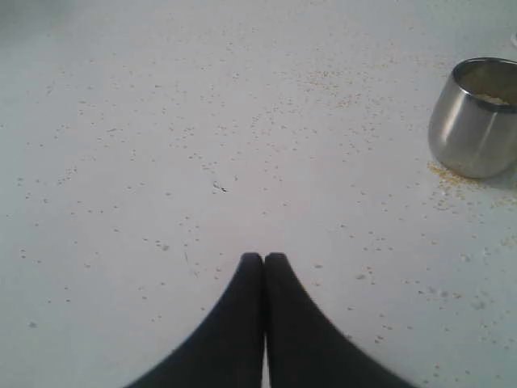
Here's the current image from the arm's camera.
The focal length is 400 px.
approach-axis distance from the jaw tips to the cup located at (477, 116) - 0.18 m
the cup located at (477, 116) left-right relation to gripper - Right
